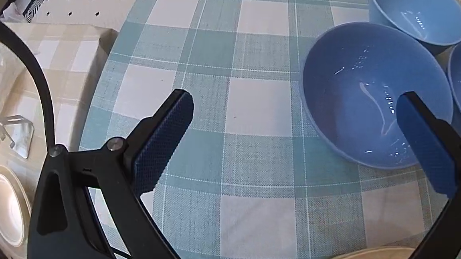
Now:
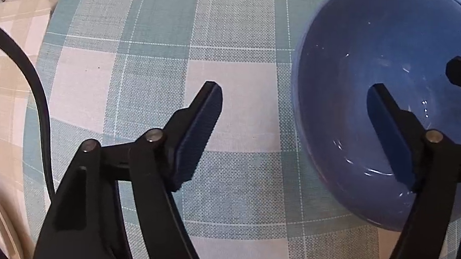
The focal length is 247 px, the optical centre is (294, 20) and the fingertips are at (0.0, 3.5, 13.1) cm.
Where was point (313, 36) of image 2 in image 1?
[310, 63]
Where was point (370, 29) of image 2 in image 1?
[350, 58]
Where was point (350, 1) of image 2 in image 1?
[335, 39]
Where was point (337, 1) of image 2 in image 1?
[325, 39]
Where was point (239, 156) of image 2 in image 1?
[263, 139]
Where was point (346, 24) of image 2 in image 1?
[332, 52]
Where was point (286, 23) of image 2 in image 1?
[297, 55]
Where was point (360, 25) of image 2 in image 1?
[343, 56]
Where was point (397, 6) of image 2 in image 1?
[366, 41]
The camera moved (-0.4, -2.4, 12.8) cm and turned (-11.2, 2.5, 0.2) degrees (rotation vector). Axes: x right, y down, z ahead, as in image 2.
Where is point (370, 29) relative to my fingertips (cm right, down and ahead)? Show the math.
In image 1: (350, 58)
Lens distortion: small
Without the rotation = (350, 58) rotated by (11.2, -2.5, -0.2) degrees = (338, 9)
Parallax in x = 338 - 370 = -32 px
Pixels from centre = 338 - 294 = 44 px
Depth = (focal length · move right - pixels from centre · move ahead) / parallax = (247 · (-0.4) - 44 · 12.8) / (-32) = (-98.8 - 563.2) / (-32) = -662 / (-32) = 20.7 cm
Right of the camera ≈ 6.6 cm
Down from the camera ≈ 0.8 cm
From the fingertips = (right, down, depth) - fingertips = (6.6, 0.8, 20.7) - (0.0, 3.5, 13.1) = (6.6, -2.7, 7.6) cm
Is that point where the fingertips would close? no
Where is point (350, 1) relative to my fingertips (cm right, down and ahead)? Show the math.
In image 1: (335, 39)
Lens distortion: small
Without the rotation = (335, 39) rotated by (11.2, -2.5, -0.2) degrees = (324, -10)
Parallax in x = 324 - 350 = -26 px
Pixels from centre = 324 - 294 = 30 px
Depth = (focal length · move right - pixels from centre · move ahead) / parallax = (247 · (-0.4) - 30 · 12.8) / (-26) = (-98.8 - 384) / (-26) = -482.8 / (-26) = 18.6 cm
Right of the camera ≈ 4.4 cm
Down from the camera ≈ -1.5 cm
From the fingertips = (right, down, depth) - fingertips = (4.4, -1.5, 18.6) - (0.0, 3.5, 13.1) = (4.4, -5.0, 5.5) cm
Is that point where the fingertips would close? no
